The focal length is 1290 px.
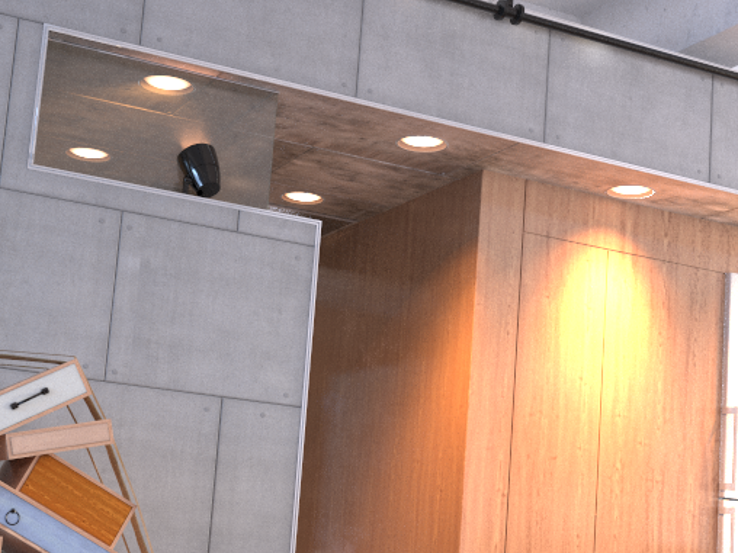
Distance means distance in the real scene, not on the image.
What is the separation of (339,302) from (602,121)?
2.16m

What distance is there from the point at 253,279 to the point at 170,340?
0.46m

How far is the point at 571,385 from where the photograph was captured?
665 cm

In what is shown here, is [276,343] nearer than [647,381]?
Yes

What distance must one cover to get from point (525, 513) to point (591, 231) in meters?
1.53

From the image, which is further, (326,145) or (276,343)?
(326,145)

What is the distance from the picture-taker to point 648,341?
6.93 meters

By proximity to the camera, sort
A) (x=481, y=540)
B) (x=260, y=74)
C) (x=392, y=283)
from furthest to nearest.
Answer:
(x=392, y=283) > (x=481, y=540) > (x=260, y=74)

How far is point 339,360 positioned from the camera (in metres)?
7.71

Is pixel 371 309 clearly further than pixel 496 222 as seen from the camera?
Yes

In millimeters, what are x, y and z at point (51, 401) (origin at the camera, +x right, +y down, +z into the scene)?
(-1032, 405, 4111)

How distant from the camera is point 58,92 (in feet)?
17.1

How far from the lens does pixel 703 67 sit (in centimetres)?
660

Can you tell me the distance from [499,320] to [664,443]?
1.19m

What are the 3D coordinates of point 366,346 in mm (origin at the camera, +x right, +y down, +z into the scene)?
(-15, 403, 7415)

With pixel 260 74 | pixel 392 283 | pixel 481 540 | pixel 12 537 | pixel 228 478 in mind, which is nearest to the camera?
pixel 12 537

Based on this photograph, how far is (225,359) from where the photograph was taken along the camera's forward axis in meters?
5.26

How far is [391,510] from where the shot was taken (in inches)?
269

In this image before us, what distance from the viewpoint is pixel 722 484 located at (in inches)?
275

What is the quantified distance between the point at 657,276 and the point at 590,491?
124 centimetres

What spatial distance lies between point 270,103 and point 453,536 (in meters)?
2.27

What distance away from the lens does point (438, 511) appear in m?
6.42

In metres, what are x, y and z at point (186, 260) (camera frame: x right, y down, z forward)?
(-0.75, -0.07, 5.25)
